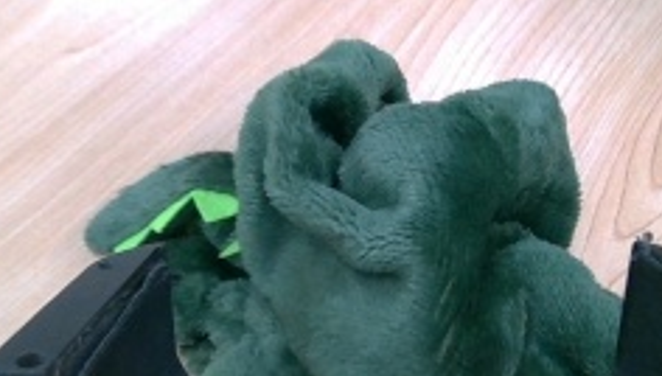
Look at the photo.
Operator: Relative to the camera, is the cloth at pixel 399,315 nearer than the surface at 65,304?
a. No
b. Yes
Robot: a
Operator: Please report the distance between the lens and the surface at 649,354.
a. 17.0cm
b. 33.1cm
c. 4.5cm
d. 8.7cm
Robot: d
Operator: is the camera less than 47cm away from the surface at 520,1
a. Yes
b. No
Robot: a
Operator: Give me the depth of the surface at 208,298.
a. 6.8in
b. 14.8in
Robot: a
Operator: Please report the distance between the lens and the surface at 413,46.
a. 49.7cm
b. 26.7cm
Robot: b
